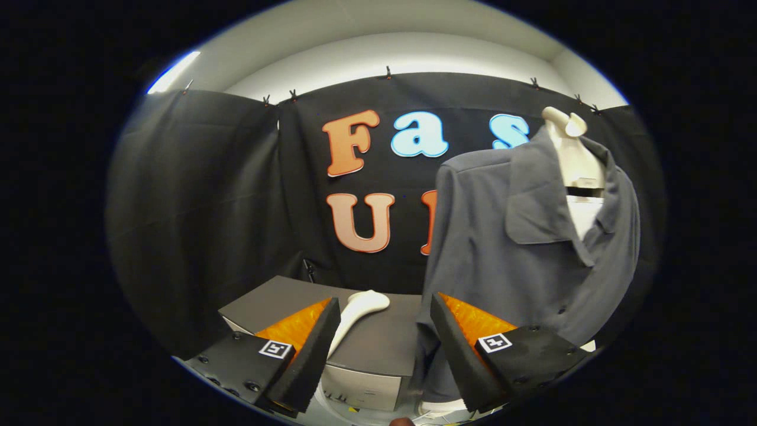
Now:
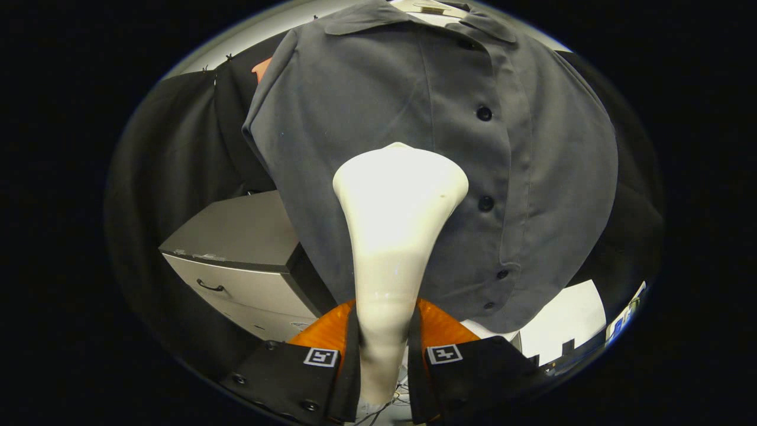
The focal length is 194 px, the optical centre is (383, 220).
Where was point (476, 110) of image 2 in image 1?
[559, 310]
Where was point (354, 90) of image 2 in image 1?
[510, 302]
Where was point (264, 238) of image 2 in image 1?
[385, 355]
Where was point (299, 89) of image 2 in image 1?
[477, 295]
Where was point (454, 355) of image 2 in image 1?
on the gripper
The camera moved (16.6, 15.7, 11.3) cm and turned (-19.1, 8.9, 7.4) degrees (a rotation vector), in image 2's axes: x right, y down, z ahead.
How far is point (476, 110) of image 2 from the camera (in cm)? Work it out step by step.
Same point in image 1: (559, 310)
Lens distortion: too large to triangulate
Estimated depth ≈ 12.2 cm
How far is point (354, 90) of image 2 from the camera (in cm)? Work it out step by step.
Same point in image 1: (510, 302)
Lens distortion: too large to triangulate
Estimated depth ≈ 12.7 cm
